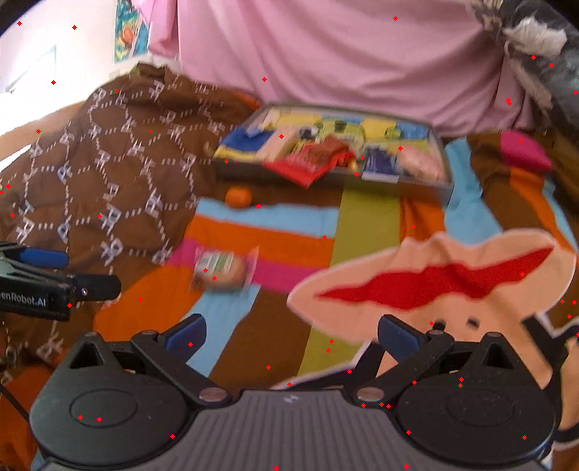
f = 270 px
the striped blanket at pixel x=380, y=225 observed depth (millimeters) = 314
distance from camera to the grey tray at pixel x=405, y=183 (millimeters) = 309
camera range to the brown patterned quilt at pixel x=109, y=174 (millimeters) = 332
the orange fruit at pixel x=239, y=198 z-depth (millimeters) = 349
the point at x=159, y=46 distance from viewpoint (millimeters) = 500
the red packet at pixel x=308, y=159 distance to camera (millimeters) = 340
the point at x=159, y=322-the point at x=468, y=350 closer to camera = point at x=468, y=350
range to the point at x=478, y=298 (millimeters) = 216
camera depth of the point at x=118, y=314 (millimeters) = 215
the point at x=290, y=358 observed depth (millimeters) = 208
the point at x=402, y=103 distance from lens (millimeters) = 463
